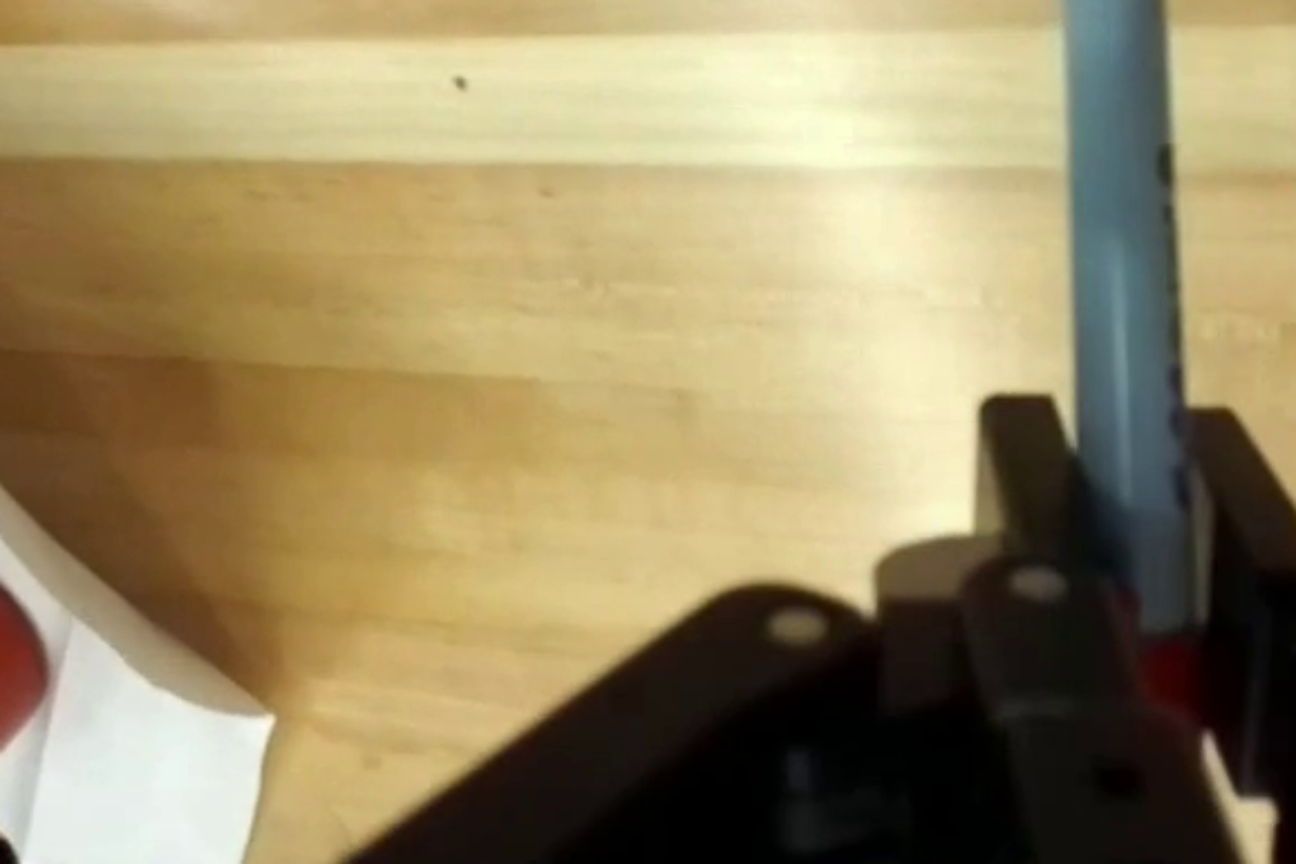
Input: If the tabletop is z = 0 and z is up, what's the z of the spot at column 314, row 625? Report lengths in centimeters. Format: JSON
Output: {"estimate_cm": 0.0}
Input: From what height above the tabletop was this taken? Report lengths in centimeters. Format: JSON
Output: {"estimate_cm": 24.7}
